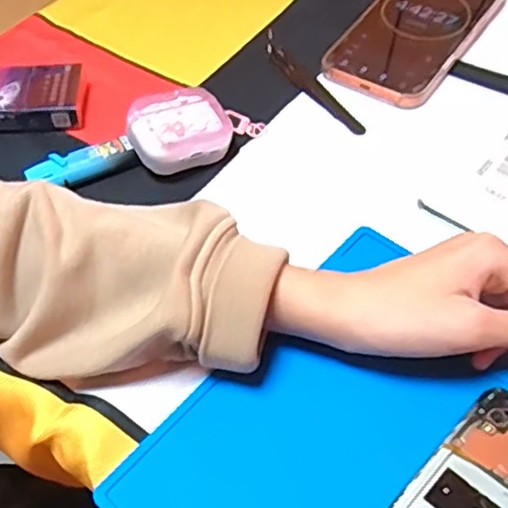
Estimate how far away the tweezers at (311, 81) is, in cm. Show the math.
Opposite edges: (265, 37), (361, 136)
True size across the line of sight ~ 10.2 cm
Size in the image = sqrt((361 - 265)**2 + (136 - 37)**2) = 138 px
Focal length ~ 650 px
Depth = focal length * true size / size in the image = 650 * 10.2 / 138 = 48.0 cm
